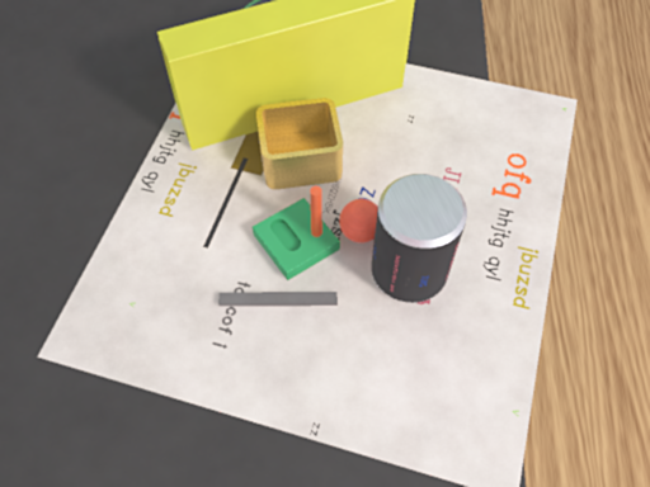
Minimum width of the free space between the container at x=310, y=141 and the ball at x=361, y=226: 4.5 cm
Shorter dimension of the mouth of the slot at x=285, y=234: 1.7 cm
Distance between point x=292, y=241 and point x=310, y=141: 12.9 cm
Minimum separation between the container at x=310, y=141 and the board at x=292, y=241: 2.5 cm
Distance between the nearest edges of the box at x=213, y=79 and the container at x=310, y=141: 1.2 cm
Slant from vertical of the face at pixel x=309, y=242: 89°
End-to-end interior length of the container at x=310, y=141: 7.0 cm
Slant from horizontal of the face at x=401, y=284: 90°
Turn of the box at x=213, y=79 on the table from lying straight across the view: 22°
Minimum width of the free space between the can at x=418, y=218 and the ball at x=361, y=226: 0.5 cm
